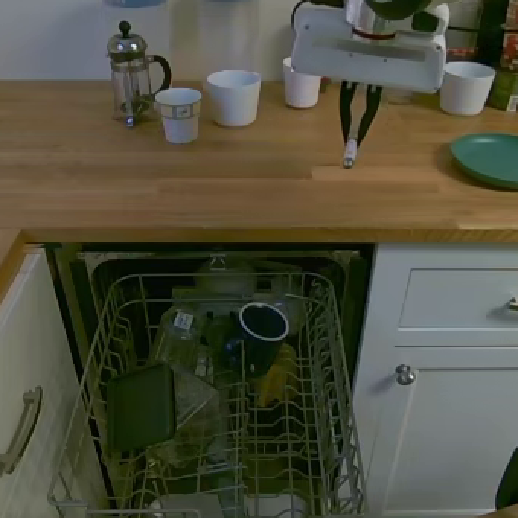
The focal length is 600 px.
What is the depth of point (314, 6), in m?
0.768
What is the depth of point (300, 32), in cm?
78.0
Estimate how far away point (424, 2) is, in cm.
58.8
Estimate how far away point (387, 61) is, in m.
0.777
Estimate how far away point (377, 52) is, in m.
0.775
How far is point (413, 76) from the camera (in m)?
0.781
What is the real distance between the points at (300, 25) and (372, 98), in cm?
13.7
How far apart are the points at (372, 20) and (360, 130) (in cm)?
16.4
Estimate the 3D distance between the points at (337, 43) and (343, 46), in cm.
0.9
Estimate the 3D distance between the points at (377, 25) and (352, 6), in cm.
3.7
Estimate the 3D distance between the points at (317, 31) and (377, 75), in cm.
9.6
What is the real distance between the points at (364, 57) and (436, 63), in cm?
9.0
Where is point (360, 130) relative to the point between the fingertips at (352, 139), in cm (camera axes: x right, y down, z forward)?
0.6, -0.7, -2.5
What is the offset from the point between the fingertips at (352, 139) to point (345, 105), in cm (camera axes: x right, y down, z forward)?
-1.9, -3.6, -4.4
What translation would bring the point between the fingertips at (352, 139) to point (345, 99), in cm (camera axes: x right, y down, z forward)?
-2.0, -4.2, -4.9
